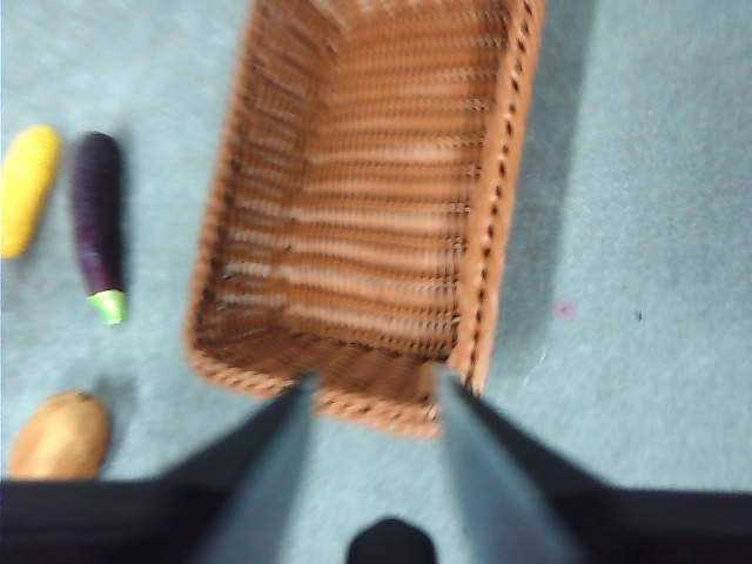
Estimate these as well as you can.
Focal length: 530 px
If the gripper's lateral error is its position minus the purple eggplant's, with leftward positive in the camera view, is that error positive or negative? negative
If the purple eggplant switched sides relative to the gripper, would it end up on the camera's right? yes
